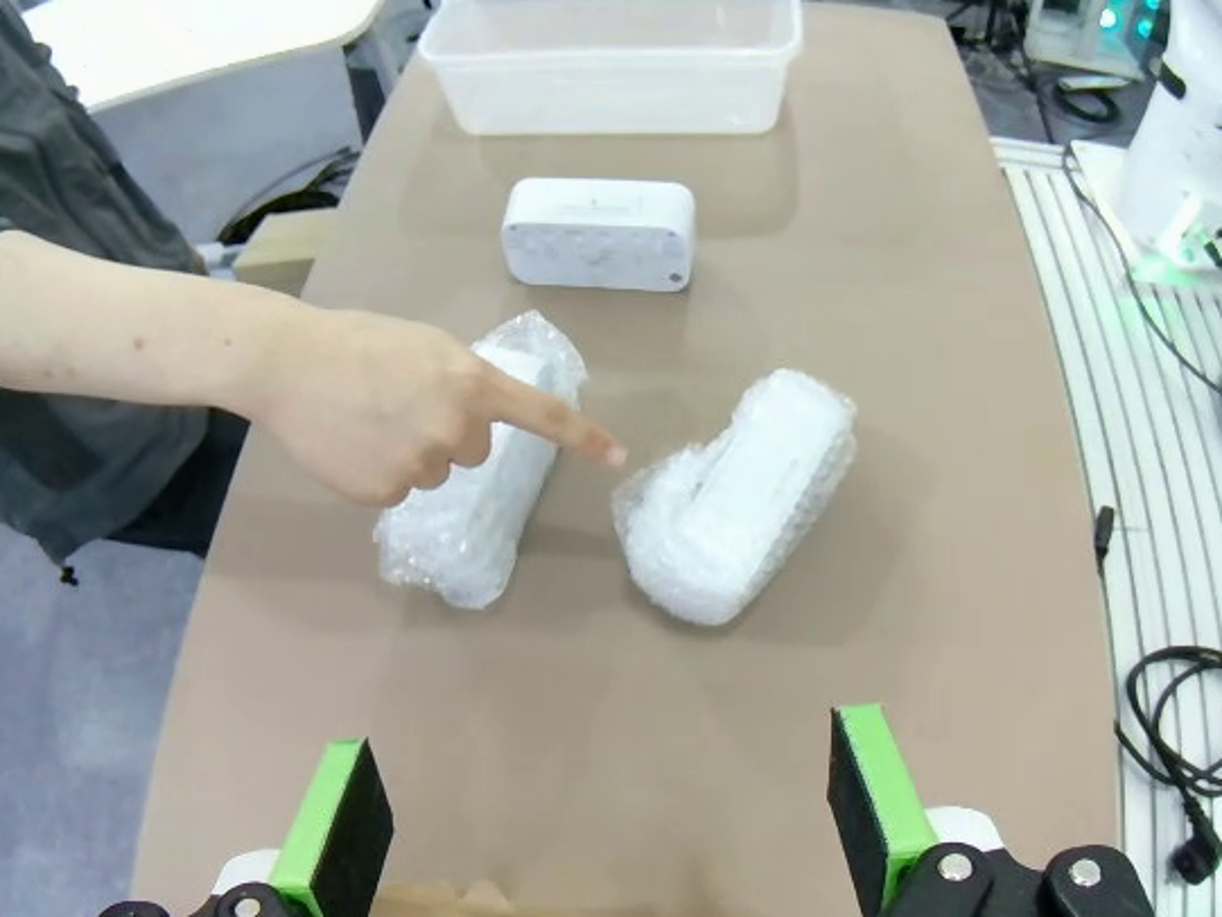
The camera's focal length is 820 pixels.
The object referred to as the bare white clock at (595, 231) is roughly 13.5 cm long.
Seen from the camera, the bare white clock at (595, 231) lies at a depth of 54.7 cm.
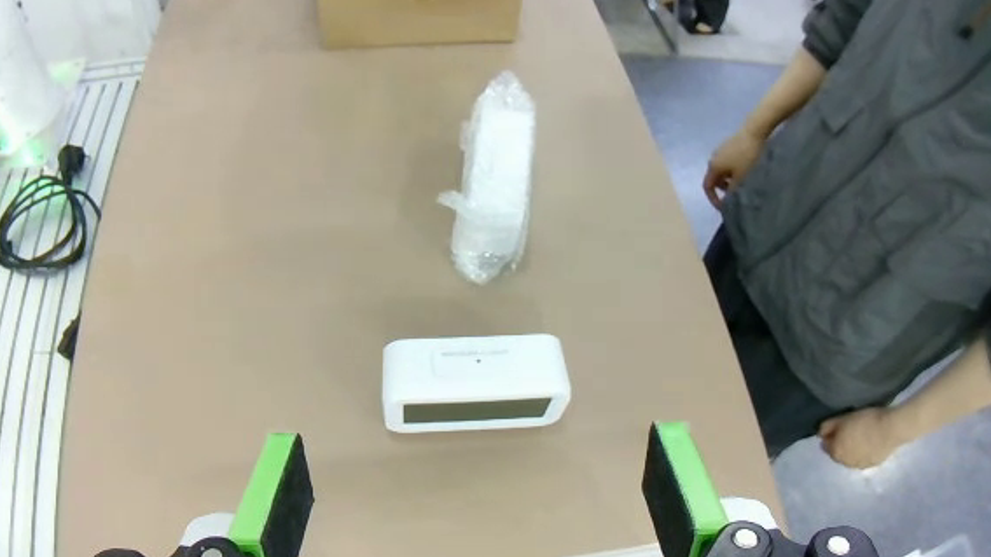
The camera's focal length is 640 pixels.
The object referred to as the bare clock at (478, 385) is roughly 13.1 cm long.
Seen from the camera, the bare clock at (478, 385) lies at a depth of 43.9 cm.
